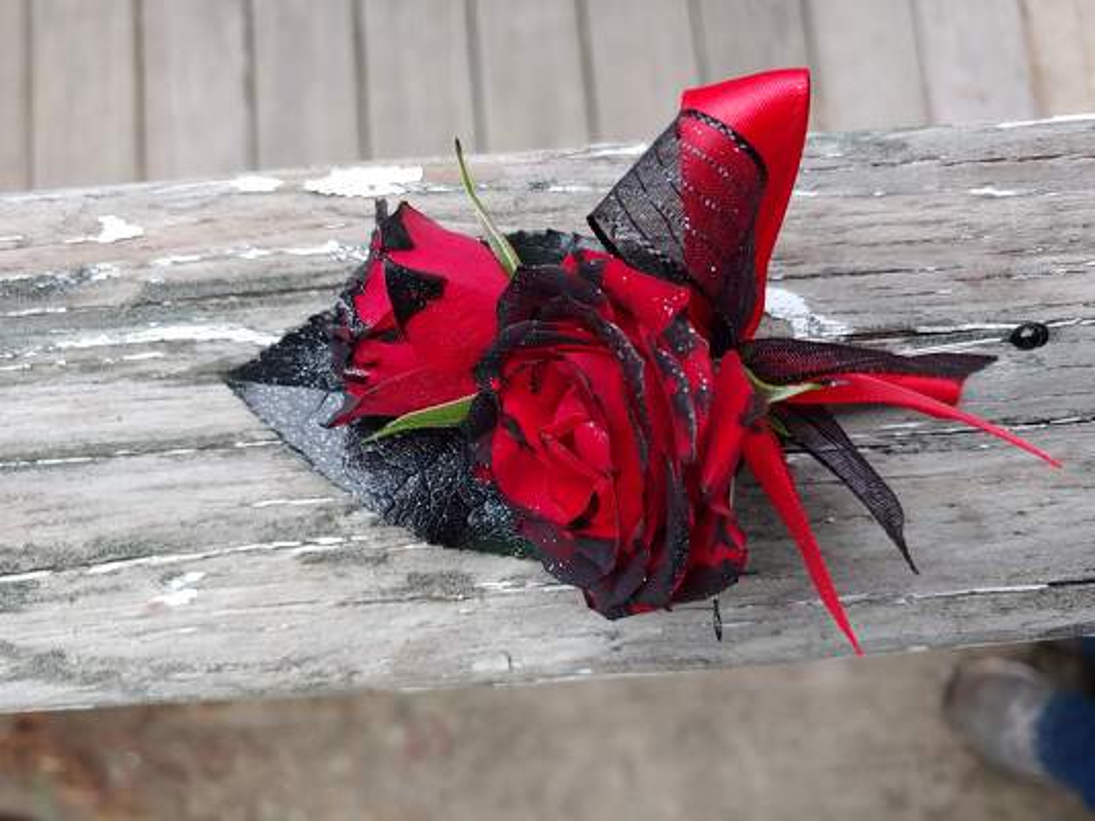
- What's the distance to the black mesh ribbon at (845, 466) from the camera position?
- 313 millimetres
- What's the 3D distance the green leaf at (484, 220) to the red rose at (614, 434)?
- 50 millimetres
- Is the separation between the black sheer fabric at (847, 362) and the camera under 200 millimetres?
- no
- Please report the distance between the lens and the red rose at (614, 434).
- 271 millimetres
- What's the extra depth of the spot at pixel (107, 401) beyond the spot at pixel (480, 278)?
- 48 millimetres
- What's the camera depth reading for the green leaf at (484, 220)?
- 297 millimetres
